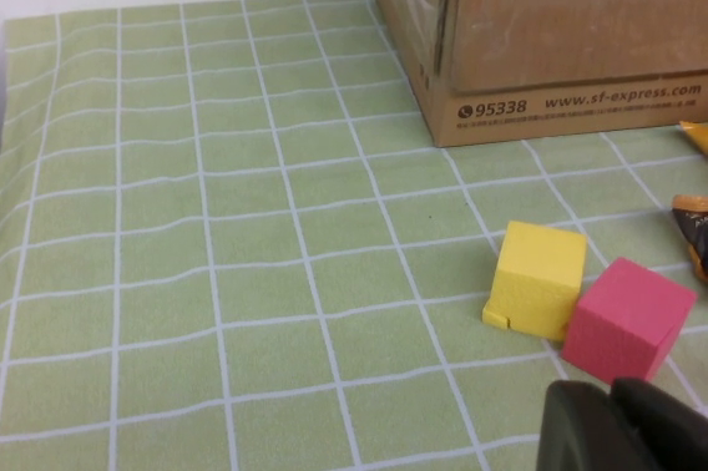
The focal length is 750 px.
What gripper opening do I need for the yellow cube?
3.6 centimeters
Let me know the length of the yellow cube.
5.1 centimeters
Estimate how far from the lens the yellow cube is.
34.6 centimeters
